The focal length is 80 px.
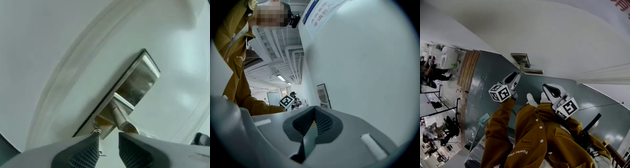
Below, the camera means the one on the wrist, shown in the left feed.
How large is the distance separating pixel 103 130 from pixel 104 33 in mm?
183

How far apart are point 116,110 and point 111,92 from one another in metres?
0.033

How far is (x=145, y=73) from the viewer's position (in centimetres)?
15.0

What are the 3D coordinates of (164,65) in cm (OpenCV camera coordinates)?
(13.4, -4.6, 16.5)

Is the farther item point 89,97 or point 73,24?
point 89,97

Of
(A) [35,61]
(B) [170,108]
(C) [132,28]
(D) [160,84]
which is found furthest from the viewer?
(B) [170,108]

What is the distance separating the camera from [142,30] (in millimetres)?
131

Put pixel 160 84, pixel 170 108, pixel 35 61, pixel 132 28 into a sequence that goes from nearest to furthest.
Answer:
pixel 35 61, pixel 132 28, pixel 160 84, pixel 170 108

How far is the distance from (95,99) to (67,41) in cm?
10.1

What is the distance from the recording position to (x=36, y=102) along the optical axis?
115 mm

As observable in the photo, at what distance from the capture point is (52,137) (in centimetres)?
14.3

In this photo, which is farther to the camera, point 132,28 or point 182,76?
point 182,76

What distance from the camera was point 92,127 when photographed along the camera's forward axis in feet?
0.500

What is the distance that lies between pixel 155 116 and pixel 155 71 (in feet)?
0.467

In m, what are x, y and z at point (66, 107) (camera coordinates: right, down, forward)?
(-0.069, 0.041, 0.134)

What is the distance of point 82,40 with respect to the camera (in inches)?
4.53

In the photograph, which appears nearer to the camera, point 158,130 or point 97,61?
point 97,61

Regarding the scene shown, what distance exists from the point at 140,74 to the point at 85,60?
9.8cm

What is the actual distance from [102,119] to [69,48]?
13.5cm

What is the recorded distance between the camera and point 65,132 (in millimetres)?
146

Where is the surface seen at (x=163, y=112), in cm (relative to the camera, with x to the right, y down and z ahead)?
(18.7, 8.7, 22.0)

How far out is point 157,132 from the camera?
25.2 centimetres

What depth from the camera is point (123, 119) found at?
0.125 metres
